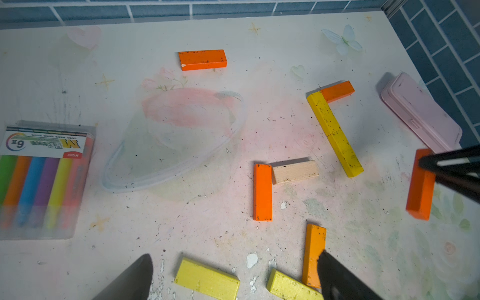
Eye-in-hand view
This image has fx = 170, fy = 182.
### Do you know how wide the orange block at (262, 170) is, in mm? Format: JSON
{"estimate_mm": 31}

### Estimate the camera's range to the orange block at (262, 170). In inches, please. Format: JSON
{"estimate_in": 11.5}

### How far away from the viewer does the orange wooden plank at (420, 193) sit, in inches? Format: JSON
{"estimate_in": 8.5}

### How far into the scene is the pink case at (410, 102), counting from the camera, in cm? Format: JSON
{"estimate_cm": 38.5}

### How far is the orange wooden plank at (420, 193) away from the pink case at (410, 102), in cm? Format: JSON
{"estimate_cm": 28.6}

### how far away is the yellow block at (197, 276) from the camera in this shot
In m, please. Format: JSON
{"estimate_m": 0.235}

